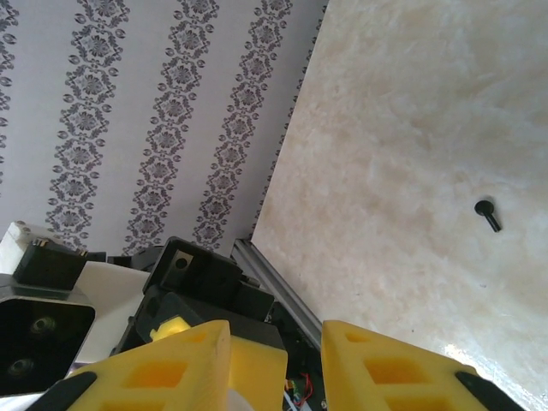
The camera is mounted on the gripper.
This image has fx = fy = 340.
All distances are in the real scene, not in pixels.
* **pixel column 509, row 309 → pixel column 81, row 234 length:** 65.3 centimetres
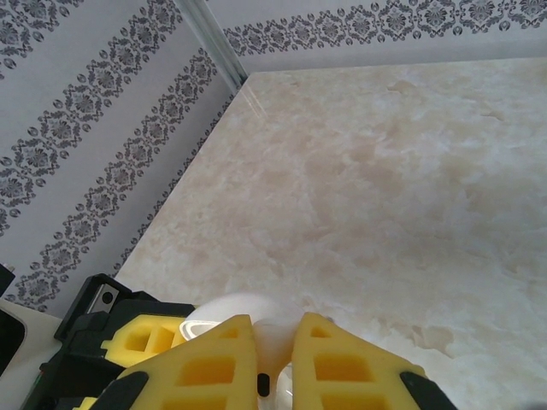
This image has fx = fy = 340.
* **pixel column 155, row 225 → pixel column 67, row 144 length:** 20.2 centimetres
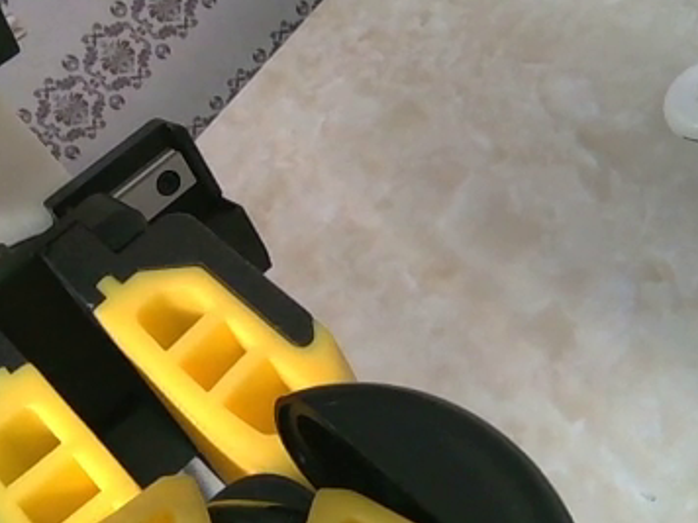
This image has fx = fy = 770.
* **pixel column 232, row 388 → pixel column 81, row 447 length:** 2.5 centimetres
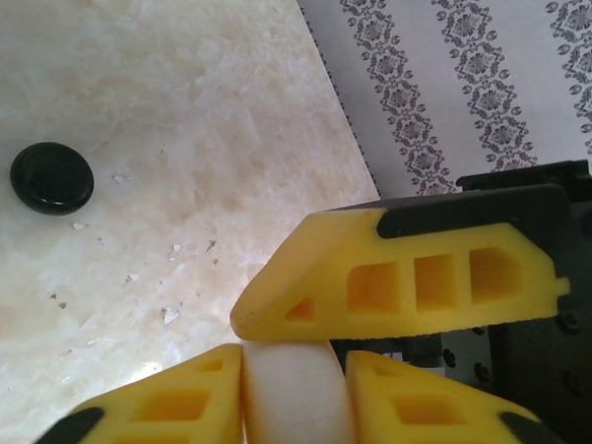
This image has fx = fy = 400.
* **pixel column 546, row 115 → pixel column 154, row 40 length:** 55.6 centimetres
